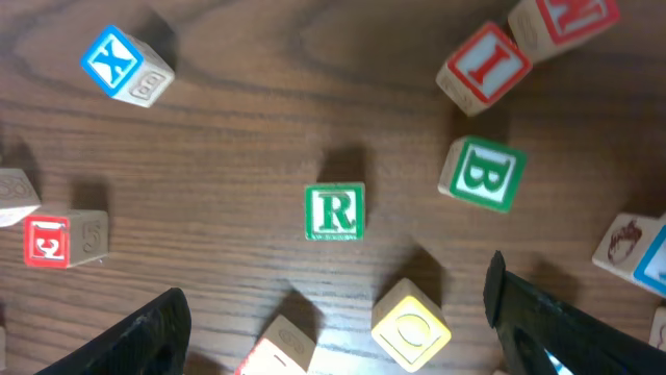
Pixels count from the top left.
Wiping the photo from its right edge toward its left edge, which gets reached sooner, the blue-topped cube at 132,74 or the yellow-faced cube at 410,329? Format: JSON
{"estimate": "the yellow-faced cube"}

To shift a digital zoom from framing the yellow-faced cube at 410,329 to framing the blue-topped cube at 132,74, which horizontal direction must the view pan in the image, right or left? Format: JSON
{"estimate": "left"}

